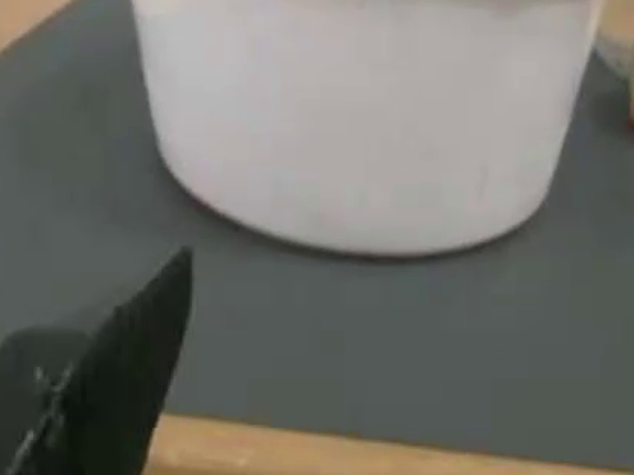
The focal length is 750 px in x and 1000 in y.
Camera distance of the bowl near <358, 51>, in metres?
About 0.254 metres
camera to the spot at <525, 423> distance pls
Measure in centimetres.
About 23.3 centimetres
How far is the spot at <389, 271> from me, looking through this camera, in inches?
About 11.8 inches
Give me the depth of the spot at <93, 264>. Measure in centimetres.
About 29.1 centimetres
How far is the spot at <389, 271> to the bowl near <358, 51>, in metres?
About 0.075 metres
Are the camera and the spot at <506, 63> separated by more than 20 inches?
No
